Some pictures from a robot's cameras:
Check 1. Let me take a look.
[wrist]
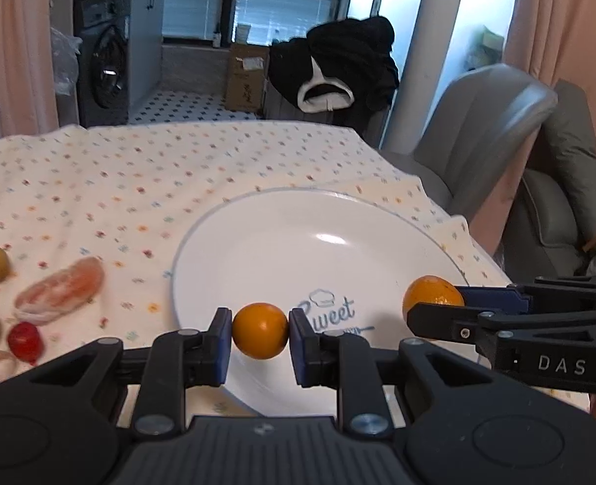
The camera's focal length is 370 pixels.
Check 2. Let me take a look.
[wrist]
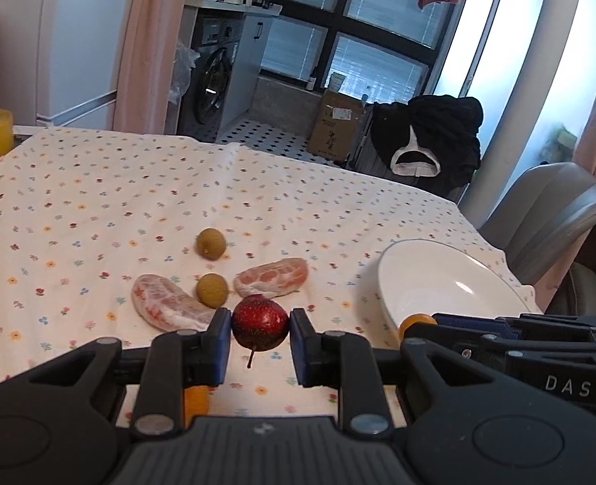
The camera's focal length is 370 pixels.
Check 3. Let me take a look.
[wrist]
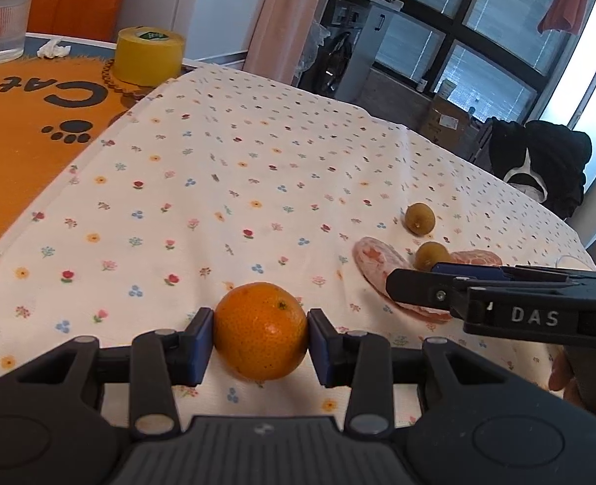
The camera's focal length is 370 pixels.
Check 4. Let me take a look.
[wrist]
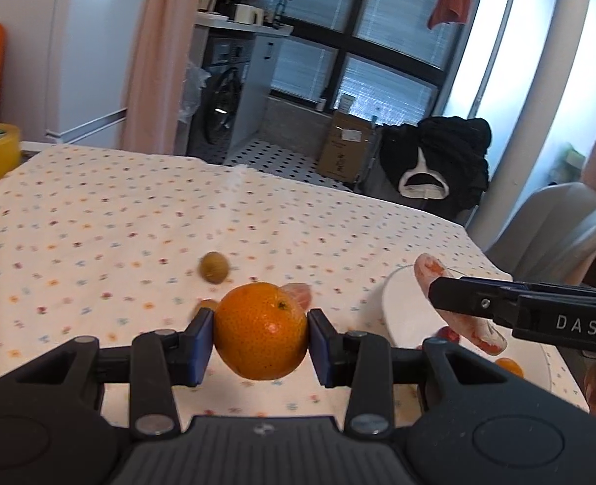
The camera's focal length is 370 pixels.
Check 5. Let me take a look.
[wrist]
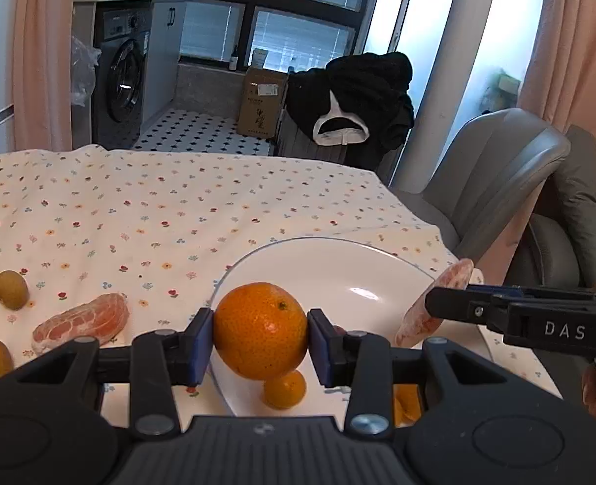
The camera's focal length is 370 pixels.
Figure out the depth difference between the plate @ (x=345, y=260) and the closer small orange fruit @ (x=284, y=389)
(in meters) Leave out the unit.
0.104
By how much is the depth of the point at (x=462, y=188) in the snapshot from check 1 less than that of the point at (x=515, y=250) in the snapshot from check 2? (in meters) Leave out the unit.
0.153
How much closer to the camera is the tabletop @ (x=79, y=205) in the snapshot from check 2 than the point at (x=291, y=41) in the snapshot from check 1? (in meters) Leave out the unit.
0.765
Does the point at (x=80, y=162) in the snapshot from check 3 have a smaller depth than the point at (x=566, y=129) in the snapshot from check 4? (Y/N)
Y
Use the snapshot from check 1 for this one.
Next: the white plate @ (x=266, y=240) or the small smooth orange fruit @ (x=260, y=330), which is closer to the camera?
small smooth orange fruit
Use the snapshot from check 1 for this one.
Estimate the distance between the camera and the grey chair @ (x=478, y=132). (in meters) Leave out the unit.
0.975
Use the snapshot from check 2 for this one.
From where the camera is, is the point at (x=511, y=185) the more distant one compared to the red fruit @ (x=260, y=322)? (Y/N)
Y
